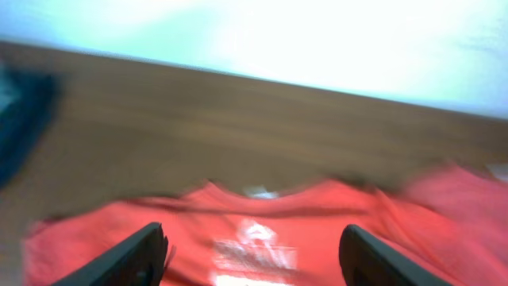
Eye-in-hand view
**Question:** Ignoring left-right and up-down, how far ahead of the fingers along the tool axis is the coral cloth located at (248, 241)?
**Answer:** Approximately 7.7 inches

